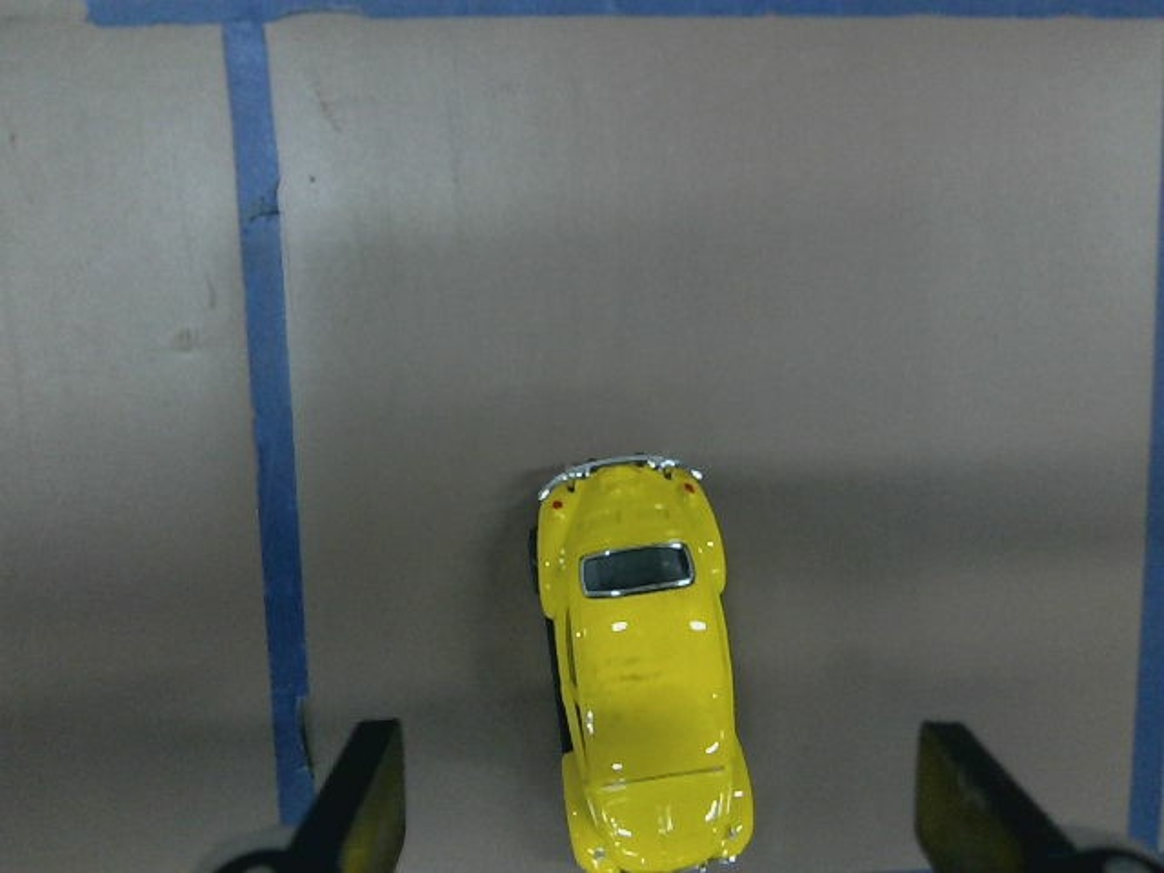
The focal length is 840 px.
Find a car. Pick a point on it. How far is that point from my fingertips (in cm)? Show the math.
Where the fingertips would meet: pixel (652, 741), depth: about 16.0 cm
Car: pixel (628, 564), depth: about 19.4 cm
Forward = object depth - fingertip depth = 19.4 - 16.0 = 3.4 cm
Right of the fingertips: about -0.3 cm
Down from the fingertips: about -2.9 cm
Straight-line distance = sqrt(forward^2 + right^2 + down^2) = sqrt(3.4^2 + (-0.3)^2 + (-2.9)^2) = 4.5 cm
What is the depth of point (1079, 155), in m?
0.221
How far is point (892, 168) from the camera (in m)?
0.219
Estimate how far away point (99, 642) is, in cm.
22.1
